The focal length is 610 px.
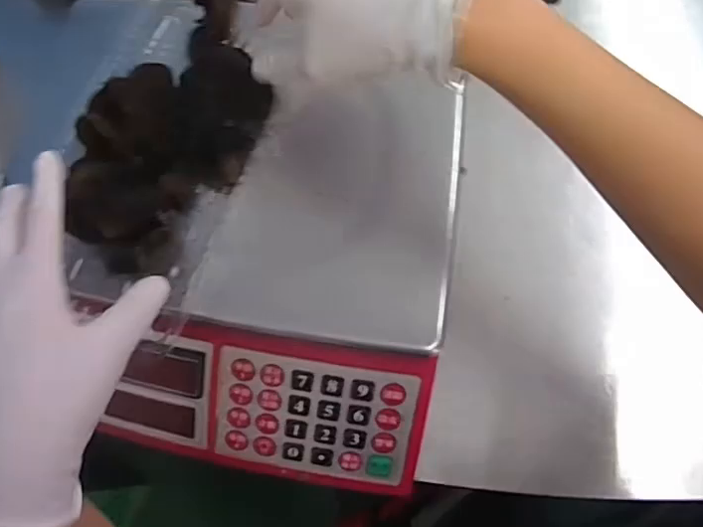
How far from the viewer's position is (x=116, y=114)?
32.5 centimetres

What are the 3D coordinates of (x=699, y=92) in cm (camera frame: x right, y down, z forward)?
(31.1, -13.6, 46.2)

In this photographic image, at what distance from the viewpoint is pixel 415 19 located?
0.232m

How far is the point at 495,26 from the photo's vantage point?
223mm

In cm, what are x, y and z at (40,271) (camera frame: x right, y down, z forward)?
(-14.2, 0.8, 25.5)

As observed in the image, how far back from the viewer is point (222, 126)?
36.1 centimetres

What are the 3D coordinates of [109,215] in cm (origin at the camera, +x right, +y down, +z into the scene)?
(-12.9, -2.3, 30.9)

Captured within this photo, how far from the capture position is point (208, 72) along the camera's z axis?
367 mm

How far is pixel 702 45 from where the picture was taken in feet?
1.582

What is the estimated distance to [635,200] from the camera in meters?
0.241

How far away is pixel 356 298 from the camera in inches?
13.34

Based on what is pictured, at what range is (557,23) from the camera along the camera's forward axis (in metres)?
0.225
